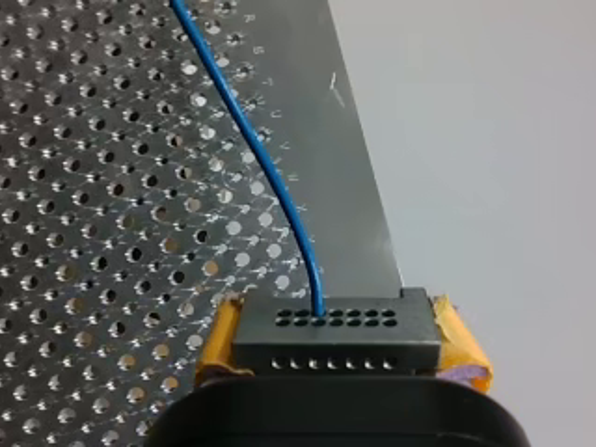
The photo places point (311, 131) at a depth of 34.7 cm.
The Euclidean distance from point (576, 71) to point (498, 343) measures 19.0 cm.
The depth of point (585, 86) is 37.4 cm.
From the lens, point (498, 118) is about 36.8 cm away.
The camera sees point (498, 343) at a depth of 36.8 cm.
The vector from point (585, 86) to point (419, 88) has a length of 11.5 cm.
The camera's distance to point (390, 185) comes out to 36.0 cm.
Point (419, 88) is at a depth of 36.3 cm.
